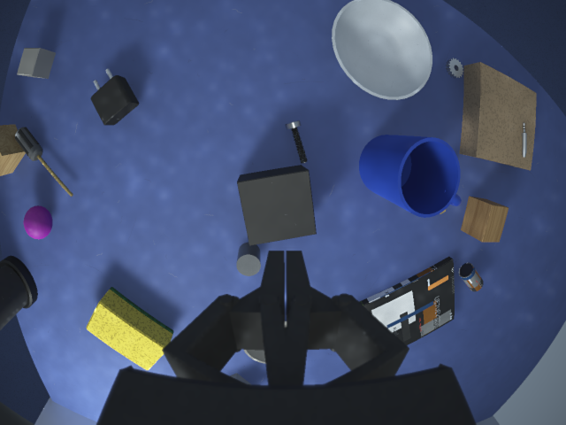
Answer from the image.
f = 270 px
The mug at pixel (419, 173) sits 26.5 cm from the camera.
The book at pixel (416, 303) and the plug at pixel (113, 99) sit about 45.0 cm from each other.
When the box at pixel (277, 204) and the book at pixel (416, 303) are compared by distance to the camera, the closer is the box.
